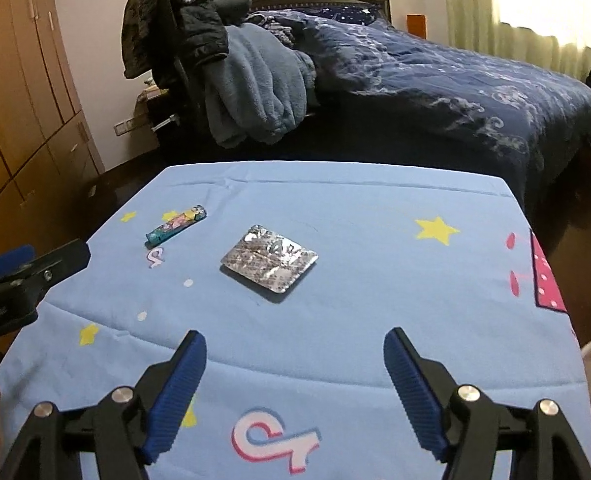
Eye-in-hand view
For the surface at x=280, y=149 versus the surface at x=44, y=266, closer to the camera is the surface at x=44, y=266.
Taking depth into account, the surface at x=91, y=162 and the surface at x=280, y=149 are 122.5 cm apart.
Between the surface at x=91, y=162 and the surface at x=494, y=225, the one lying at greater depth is the surface at x=91, y=162.
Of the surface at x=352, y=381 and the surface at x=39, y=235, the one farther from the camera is the surface at x=39, y=235.
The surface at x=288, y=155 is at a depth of 92.0 cm.
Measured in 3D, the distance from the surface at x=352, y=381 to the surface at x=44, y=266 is 19.9 cm.
